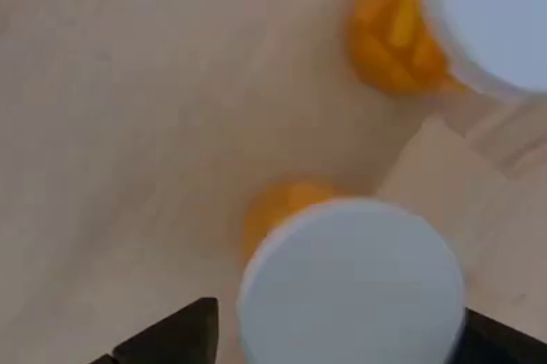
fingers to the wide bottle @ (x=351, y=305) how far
Roughly 31 millimetres.
